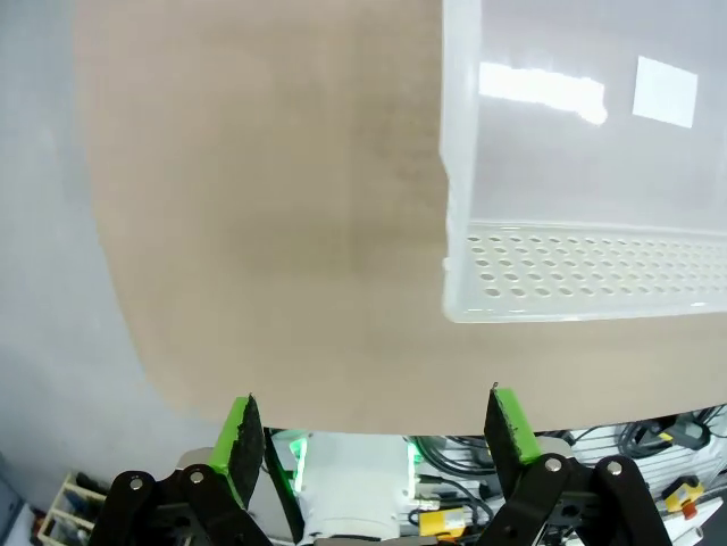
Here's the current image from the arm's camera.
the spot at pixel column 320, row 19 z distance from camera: 17.6 cm
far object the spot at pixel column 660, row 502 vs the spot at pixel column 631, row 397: the spot at pixel column 660, row 502
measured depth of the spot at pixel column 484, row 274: 19.1 cm
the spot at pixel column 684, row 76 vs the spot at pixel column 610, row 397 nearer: the spot at pixel column 684, row 76
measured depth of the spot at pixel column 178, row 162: 21.6 cm
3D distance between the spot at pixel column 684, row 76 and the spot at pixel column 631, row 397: 26.4 cm
